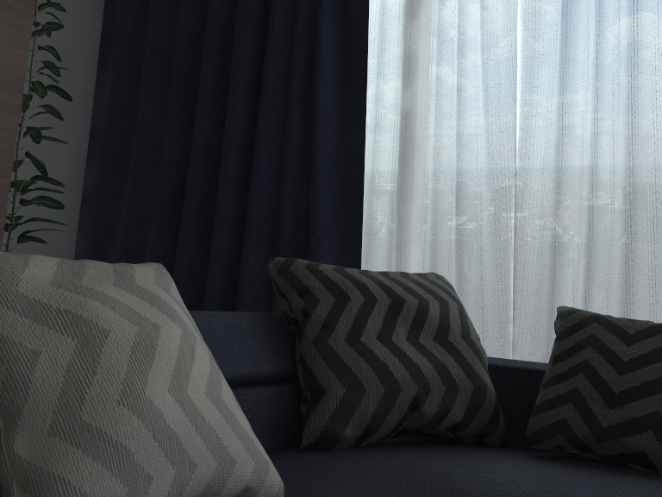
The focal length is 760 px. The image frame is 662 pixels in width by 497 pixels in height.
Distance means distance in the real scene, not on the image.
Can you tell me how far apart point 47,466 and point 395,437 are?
1087 millimetres

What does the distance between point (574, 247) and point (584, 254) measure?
0.06 m

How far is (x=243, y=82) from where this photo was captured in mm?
3331

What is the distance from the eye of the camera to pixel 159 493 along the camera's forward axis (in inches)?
42.1

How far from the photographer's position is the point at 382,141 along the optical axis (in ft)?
10.1

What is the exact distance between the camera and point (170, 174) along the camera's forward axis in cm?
352

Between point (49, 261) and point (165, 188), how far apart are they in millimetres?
2371

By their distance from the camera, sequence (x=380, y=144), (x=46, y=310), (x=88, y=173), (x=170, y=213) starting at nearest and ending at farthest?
(x=46, y=310) < (x=380, y=144) < (x=170, y=213) < (x=88, y=173)

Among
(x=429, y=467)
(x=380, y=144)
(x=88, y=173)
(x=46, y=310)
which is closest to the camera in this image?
(x=46, y=310)

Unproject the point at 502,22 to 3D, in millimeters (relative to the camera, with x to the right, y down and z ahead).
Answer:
(658, -861, 2848)

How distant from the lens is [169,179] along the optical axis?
352cm

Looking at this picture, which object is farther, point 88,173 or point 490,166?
point 88,173

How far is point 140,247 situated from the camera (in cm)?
362

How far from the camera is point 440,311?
201 cm

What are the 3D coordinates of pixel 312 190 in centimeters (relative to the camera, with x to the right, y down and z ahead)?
(-8, -24, 311)

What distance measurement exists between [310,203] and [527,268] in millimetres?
900

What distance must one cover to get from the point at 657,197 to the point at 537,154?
429 mm

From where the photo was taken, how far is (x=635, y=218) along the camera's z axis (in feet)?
8.31

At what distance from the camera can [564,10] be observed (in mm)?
2661

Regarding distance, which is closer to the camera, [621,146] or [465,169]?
[621,146]

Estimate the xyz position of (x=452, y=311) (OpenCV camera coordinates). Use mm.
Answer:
(320, 161, 2045)

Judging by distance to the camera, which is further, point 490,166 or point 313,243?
point 313,243

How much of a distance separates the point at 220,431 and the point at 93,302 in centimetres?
28
